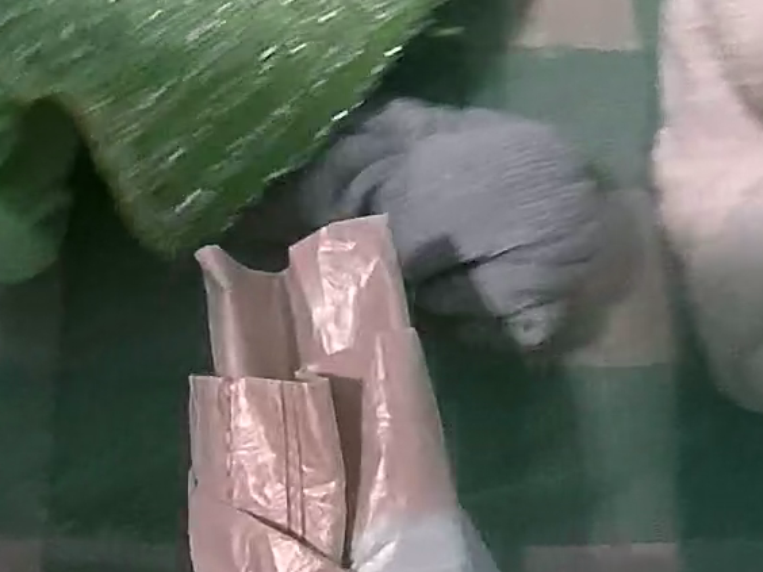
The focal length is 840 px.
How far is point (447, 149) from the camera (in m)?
0.125
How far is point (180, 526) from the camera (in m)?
0.148
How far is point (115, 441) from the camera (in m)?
0.151
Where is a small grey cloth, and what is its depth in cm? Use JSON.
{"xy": [494, 208], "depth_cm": 12.2}
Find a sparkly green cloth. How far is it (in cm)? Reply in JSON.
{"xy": [209, 50], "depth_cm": 12.2}
